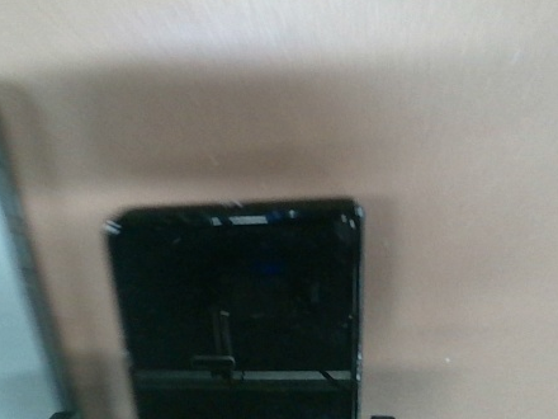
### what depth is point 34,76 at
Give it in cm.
Maybe 13.0 cm.

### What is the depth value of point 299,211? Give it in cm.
I'd estimate 13.2 cm.

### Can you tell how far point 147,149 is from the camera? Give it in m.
0.136 m, roughly.

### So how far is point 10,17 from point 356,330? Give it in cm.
About 12.5 cm.

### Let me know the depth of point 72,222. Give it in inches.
5.6 in or so.

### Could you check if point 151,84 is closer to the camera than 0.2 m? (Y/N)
Y

